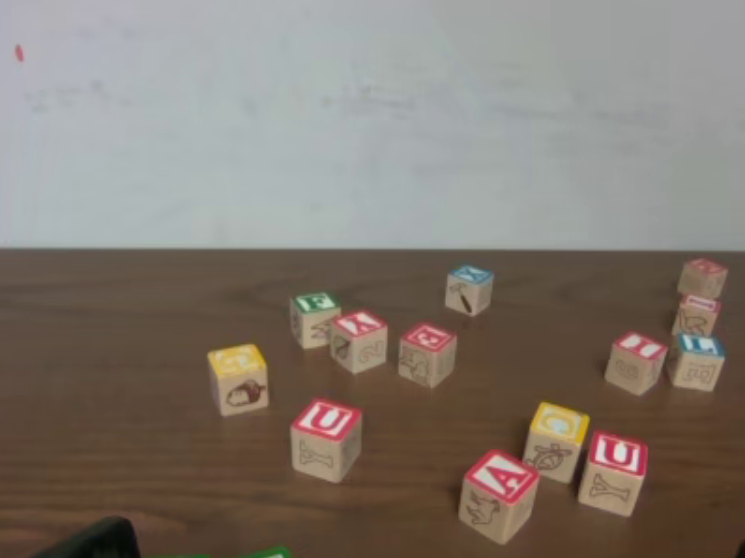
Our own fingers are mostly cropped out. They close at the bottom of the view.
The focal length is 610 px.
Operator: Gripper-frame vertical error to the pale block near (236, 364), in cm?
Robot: 10.6 centimeters down
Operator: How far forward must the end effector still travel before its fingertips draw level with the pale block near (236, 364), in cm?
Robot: around 25.5 centimeters
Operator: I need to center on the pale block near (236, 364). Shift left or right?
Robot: left
